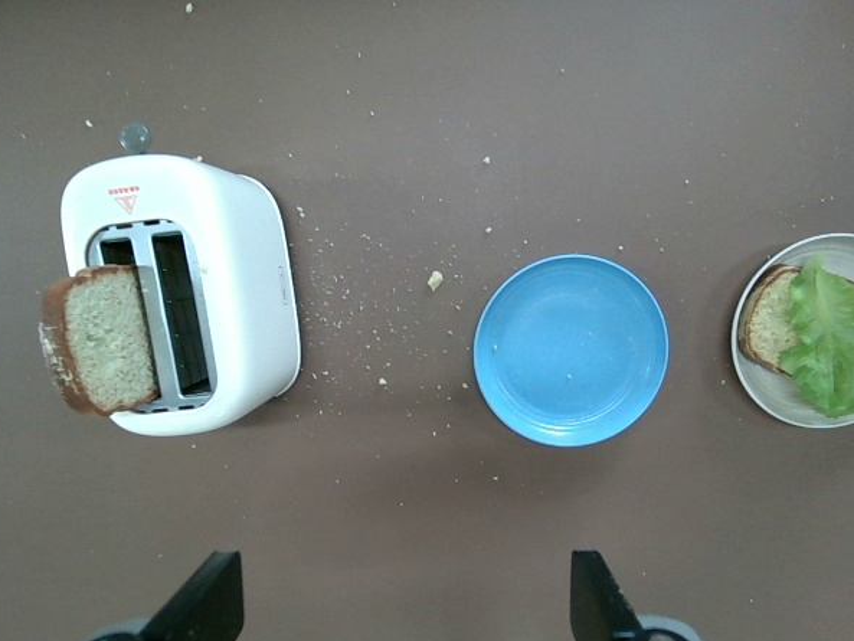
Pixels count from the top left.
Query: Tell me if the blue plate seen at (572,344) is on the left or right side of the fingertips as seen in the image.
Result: right
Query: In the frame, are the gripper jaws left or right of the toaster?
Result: right
